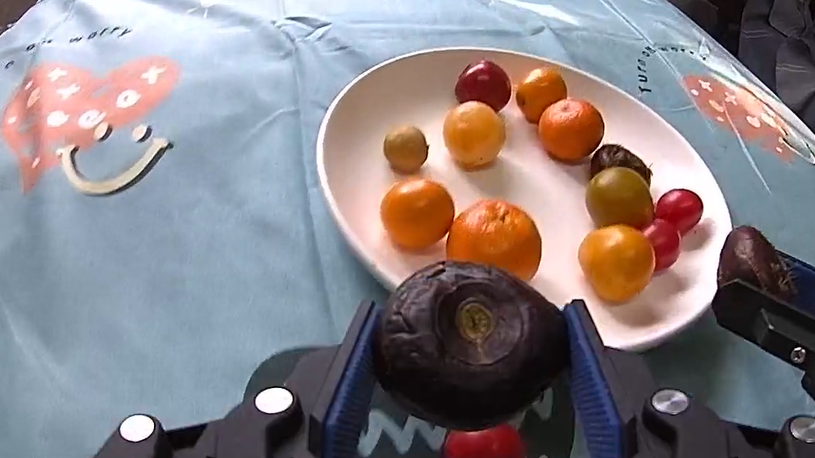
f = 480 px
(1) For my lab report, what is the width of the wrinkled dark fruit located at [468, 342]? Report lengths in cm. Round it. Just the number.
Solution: 4
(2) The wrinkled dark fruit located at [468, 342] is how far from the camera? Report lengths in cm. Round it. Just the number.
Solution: 10
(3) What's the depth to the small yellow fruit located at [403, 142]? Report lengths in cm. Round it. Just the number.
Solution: 27
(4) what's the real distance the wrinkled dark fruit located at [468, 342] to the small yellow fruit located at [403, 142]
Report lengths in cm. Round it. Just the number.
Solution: 18
